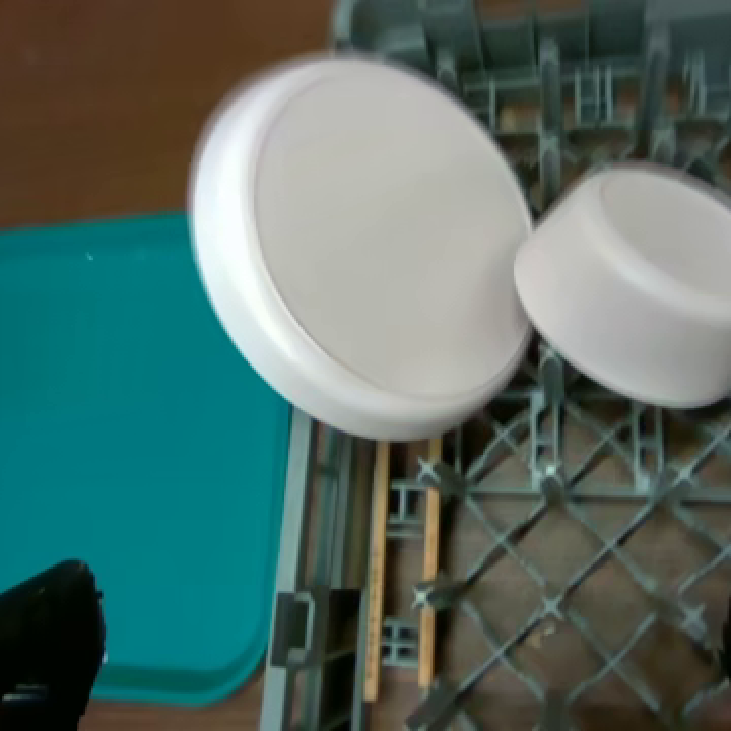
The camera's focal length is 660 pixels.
1. is the teal tray at pixel <33, 423> left of the jaws
Yes.
2. In the direction the fingers point, how far is the teal tray at pixel <33, 423> ahead of the jaws?
0.315 m.
